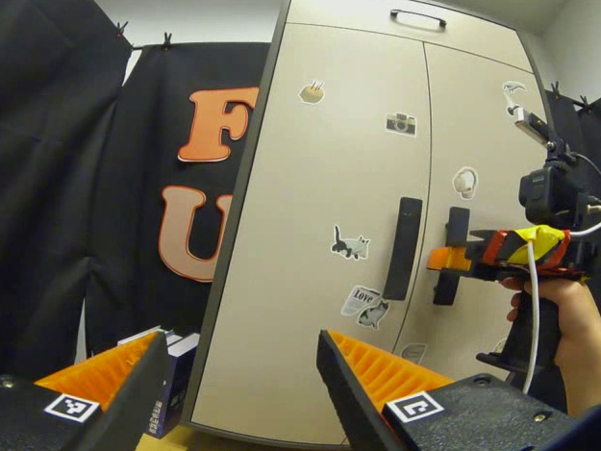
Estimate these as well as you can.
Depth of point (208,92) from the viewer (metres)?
1.004
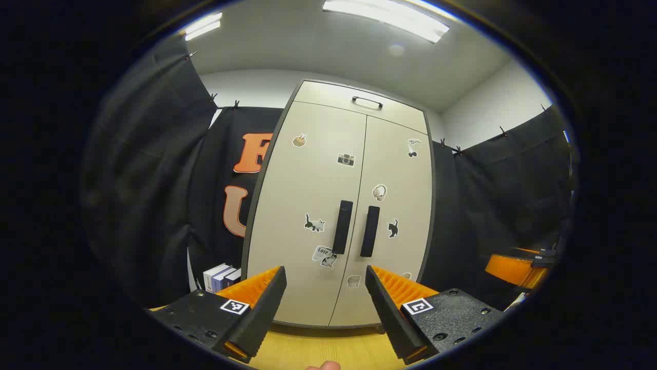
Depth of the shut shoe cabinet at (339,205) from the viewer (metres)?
0.418
